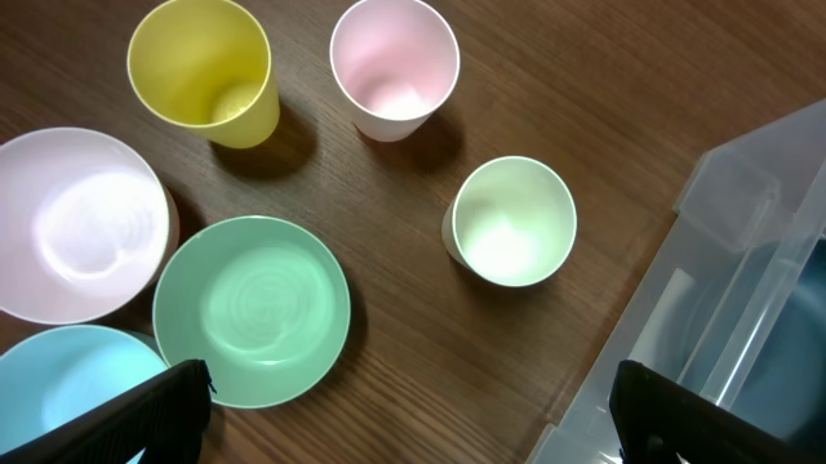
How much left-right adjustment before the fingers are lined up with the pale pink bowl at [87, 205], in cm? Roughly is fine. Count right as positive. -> -23
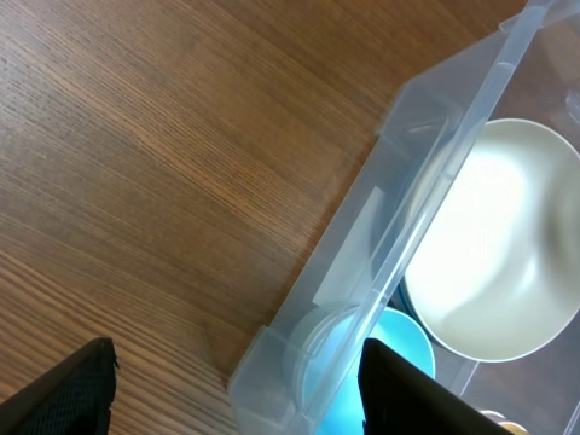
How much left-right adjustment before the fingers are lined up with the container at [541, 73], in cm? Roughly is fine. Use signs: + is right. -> 23
